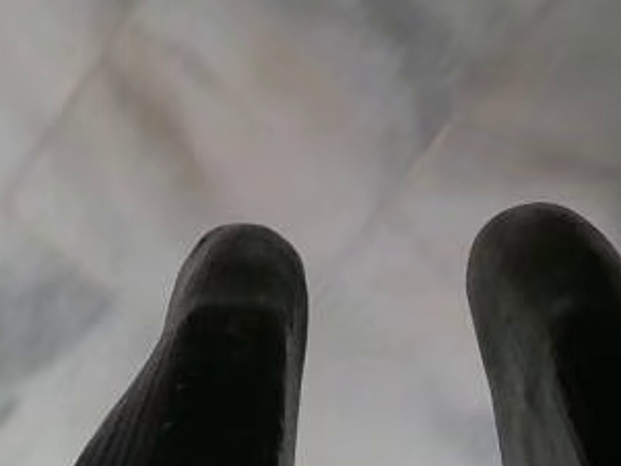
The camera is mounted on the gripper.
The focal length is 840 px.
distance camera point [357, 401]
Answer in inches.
27.2 in
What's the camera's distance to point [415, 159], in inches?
26.6 in
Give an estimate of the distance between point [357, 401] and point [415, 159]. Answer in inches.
7.9 in
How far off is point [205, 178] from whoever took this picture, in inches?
28.0 in
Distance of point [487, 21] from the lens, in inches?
26.0 in
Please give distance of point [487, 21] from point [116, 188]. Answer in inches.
13.3 in
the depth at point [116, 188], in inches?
28.7 in
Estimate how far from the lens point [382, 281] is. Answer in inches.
26.9 in
